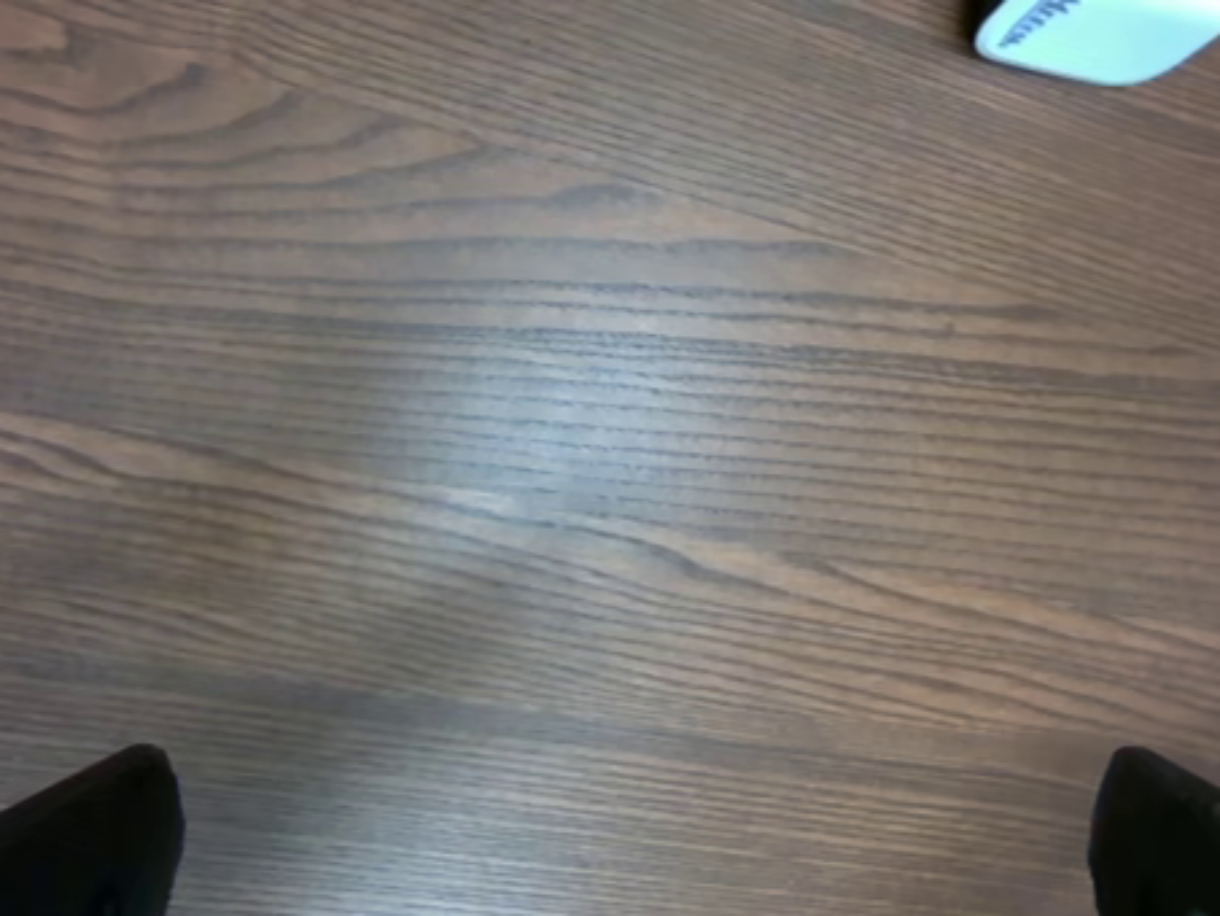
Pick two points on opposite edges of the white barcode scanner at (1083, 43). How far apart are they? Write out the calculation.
True span ~ 8.3 cm
Opposite edges: (976, 43), (1205, 43)
Span in pixels = 1205 - 976 = 229 px
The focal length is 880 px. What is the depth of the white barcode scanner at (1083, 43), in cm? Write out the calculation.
Distance from the camera = focal length * true span / span in pixels = 880 * 8.3 / 229 = 31.9 cm
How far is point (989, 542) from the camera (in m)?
0.355
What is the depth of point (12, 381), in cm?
26.8
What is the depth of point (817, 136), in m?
0.334
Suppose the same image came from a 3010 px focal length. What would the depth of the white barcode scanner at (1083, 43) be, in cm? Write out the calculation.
Distance from the camera = focal length * true span / span in pixels = 3010 * 8.3 / 229 = 109.1 cm
